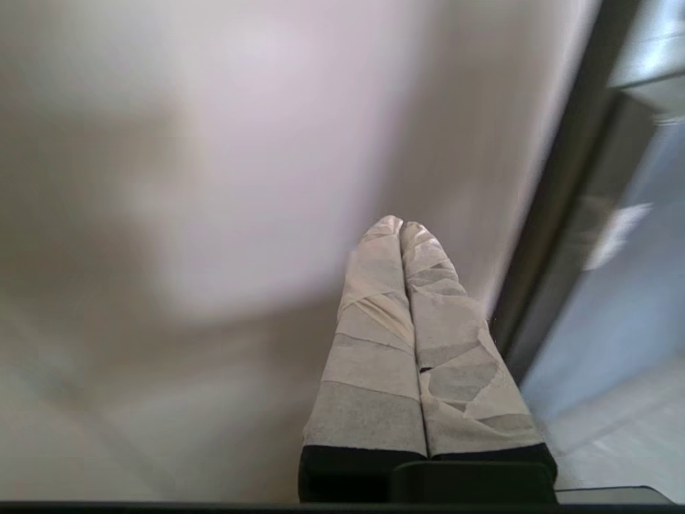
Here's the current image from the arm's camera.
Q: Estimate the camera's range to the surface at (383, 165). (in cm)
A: 41.3
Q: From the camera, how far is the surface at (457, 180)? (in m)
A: 0.466
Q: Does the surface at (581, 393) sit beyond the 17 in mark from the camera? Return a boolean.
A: True
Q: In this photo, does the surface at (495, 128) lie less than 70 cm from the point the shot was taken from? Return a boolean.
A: True
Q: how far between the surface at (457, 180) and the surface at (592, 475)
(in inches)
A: 33.2
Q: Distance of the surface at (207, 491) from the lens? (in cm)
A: 79.3
